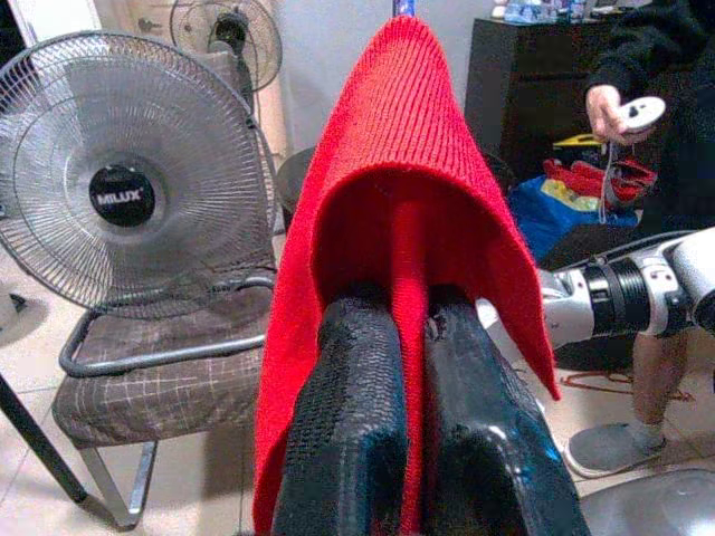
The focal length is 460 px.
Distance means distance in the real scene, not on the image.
Operator: If I drew a straight line from pixel x=468, y=381 to pixel x=197, y=245, how long would it be? Reply in plain English.
Robot: The real-world distance between pixel x=468, y=381 and pixel x=197, y=245 is approximately 80.6 centimeters.
Operator: How far does pixel x=468, y=381 lie from the point of view of this shot? Reply in plain English.
Robot: Looking through the camera, pixel x=468, y=381 is about 6.2 centimeters away.
Operator: What's the camera depth reading for pixel x=197, y=245? Reply in plain English.
Robot: Pixel x=197, y=245 is at a depth of 80.6 centimeters.
Operator: What's the camera depth reading for pixel x=448, y=195? Reply in plain English.
Robot: The distance between the lens and pixel x=448, y=195 is 8.8 centimeters.
Operator: Quick sanity check: pixel x=410, y=255 more than 4 centimeters out from the camera?
Robot: yes
